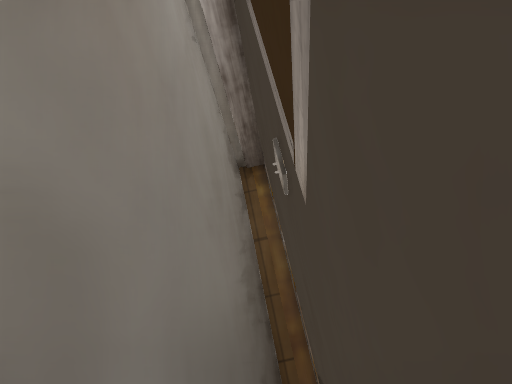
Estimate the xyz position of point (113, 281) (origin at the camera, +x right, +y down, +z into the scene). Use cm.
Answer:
(-9.5, 5.9, 22.7)

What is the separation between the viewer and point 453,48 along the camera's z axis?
0.258ft

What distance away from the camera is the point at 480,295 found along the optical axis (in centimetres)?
9.1

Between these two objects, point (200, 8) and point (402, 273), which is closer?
point (402, 273)

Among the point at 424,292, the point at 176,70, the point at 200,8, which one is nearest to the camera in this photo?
the point at 424,292

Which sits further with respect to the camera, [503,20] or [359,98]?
[359,98]

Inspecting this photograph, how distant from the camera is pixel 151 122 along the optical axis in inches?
15.95

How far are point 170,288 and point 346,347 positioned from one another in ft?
0.644

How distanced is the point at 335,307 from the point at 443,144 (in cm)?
32.2

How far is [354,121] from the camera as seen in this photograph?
0.534 feet

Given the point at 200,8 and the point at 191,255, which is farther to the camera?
the point at 200,8

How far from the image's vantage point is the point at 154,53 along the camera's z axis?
505mm

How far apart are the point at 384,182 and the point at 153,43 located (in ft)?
1.573

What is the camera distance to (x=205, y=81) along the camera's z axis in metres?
1.219

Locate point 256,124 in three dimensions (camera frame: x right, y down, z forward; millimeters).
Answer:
(3, -340, 1721)

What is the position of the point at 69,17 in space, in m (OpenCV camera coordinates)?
(-0.137, -0.129, 0.252)

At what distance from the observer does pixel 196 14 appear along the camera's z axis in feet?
3.859

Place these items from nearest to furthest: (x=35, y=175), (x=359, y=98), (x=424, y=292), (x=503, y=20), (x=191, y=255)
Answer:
(x=503, y=20) < (x=424, y=292) < (x=359, y=98) < (x=35, y=175) < (x=191, y=255)

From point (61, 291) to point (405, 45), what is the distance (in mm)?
184

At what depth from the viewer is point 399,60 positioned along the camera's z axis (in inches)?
4.15

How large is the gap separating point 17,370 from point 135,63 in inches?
13.51

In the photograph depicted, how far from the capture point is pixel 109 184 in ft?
0.835

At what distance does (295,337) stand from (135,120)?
59.23 inches
